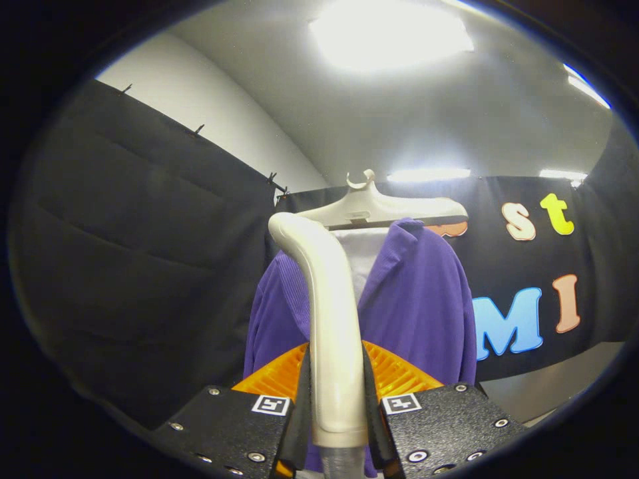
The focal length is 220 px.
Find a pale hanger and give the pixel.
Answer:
[375, 206]

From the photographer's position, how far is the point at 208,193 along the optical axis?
87.6 centimetres

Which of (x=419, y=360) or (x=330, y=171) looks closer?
(x=419, y=360)

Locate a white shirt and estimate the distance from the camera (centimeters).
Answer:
(362, 256), 33.5 centimeters

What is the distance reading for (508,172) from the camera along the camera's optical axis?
85.77 inches

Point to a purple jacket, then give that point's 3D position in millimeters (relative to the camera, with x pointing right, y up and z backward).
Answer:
(415, 299), at (126, -91, -257)

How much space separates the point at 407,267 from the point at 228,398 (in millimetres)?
279

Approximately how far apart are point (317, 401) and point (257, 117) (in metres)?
2.467

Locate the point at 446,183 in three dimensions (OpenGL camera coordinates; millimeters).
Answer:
(656, 344, -973)

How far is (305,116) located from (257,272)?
215.8 centimetres

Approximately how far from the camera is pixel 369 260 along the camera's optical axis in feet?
1.061

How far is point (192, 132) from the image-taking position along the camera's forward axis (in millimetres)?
804

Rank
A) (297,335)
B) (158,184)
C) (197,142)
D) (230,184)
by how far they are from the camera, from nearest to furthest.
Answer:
(297,335)
(158,184)
(197,142)
(230,184)

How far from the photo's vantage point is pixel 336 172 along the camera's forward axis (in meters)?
3.376

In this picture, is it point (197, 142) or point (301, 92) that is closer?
point (197, 142)

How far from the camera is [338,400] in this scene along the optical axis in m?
0.074

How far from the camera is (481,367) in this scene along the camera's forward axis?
1.598 feet

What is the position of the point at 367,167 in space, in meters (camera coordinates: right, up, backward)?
(0.704, 1.268, -3.100)

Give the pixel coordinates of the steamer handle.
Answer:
[332,313]

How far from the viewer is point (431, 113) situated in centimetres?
179.2

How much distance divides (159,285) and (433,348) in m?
0.797
